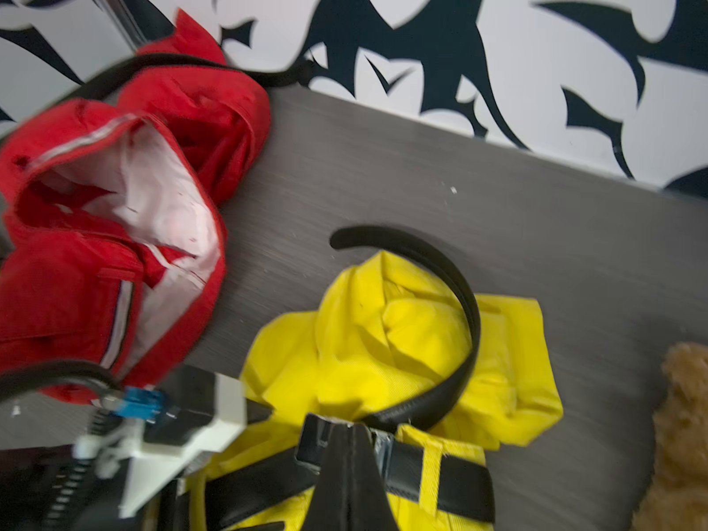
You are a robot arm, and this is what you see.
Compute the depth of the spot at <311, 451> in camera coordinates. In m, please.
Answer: 0.251
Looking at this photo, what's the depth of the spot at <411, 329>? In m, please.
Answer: 0.322
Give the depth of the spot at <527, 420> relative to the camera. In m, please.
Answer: 0.293
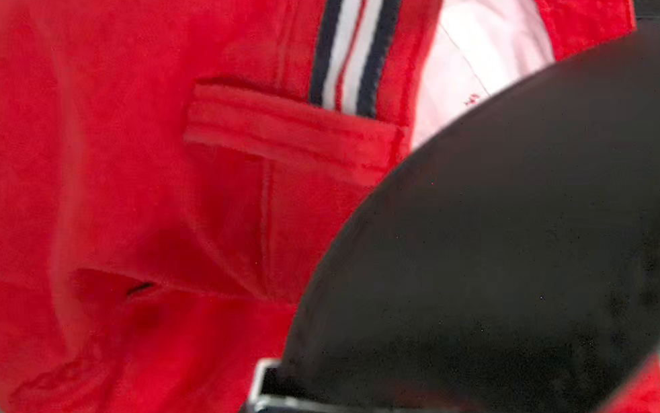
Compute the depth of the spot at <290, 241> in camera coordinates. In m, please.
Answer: 0.112
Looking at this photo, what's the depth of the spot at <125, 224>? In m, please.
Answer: 0.121
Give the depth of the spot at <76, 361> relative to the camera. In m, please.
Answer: 0.190
